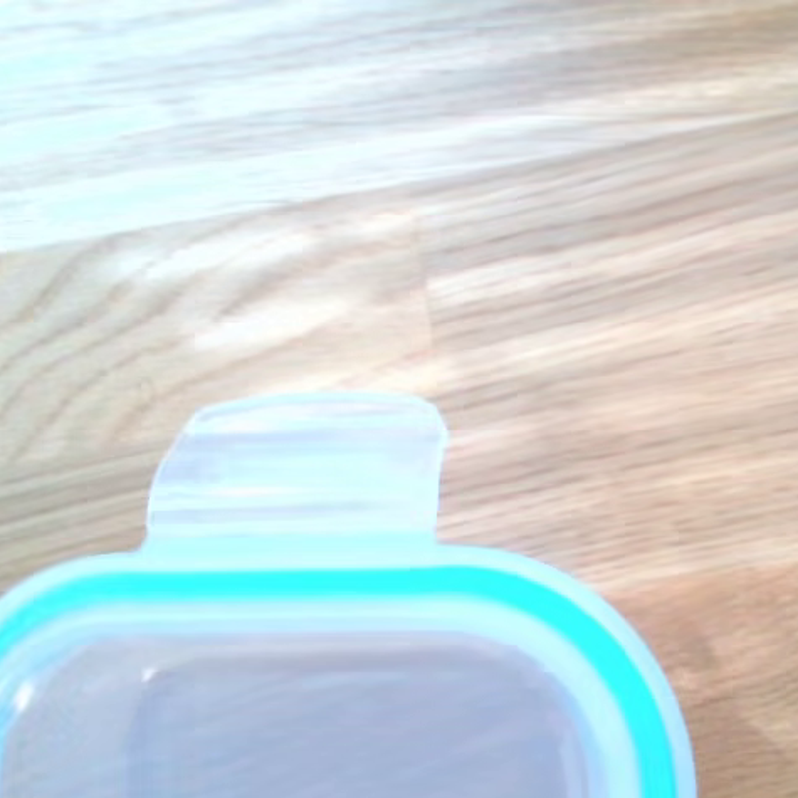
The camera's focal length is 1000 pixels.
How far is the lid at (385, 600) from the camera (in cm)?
22.8
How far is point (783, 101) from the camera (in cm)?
24.1
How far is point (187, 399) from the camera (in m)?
0.238
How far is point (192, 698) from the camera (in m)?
0.223
